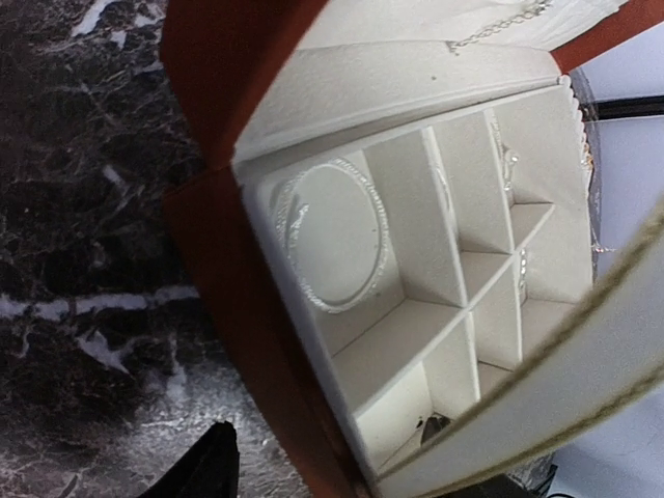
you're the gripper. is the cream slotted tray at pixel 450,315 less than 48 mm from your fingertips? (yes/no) no
